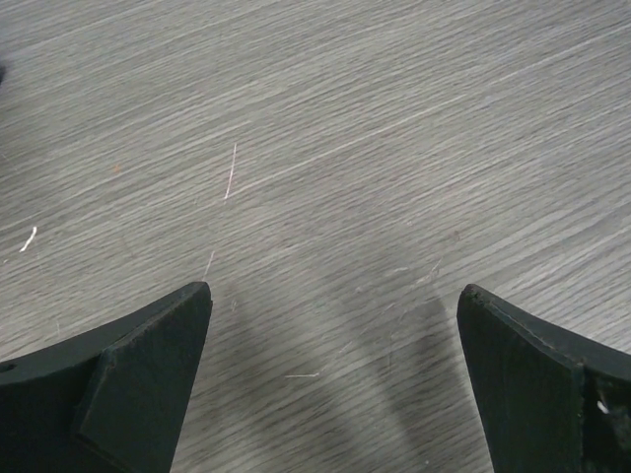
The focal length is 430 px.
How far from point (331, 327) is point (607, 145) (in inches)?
6.08

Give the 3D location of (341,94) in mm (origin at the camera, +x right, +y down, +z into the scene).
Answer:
(13, -71, 213)

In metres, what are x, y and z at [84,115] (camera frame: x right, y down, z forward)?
(-0.116, -0.061, 0.220)

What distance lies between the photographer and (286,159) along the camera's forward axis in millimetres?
202

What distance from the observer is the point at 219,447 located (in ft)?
0.526

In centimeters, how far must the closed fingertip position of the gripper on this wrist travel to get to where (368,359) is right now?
3.7

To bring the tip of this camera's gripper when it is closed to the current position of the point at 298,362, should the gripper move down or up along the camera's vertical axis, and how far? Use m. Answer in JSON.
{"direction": "down", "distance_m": 0.030}

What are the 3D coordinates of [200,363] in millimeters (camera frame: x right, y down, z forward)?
(-46, 51, 172)

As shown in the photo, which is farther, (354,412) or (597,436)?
(354,412)

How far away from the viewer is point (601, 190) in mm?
184

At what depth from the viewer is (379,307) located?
0.174 metres

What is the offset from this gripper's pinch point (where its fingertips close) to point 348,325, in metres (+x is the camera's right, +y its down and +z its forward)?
(0.008, 0.016, 0.024)

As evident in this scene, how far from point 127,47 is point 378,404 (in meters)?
0.220

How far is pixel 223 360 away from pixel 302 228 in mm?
64

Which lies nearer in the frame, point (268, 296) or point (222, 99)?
point (268, 296)

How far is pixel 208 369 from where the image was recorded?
0.562ft

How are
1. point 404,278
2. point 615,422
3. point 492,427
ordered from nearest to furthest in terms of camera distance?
point 615,422 < point 492,427 < point 404,278

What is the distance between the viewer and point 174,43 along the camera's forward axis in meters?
0.233

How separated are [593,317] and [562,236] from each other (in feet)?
0.117

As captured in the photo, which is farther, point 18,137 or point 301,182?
point 18,137

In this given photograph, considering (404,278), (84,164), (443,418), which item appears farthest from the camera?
(84,164)

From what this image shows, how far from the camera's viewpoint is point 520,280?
0.568 feet

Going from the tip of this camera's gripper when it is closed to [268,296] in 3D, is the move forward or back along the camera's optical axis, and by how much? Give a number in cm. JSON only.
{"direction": "forward", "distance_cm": 3.1}

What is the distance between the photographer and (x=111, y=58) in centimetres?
23.2

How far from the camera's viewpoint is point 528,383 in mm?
91

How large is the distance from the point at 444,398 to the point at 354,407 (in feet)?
0.113

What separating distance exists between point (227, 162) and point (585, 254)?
0.541ft
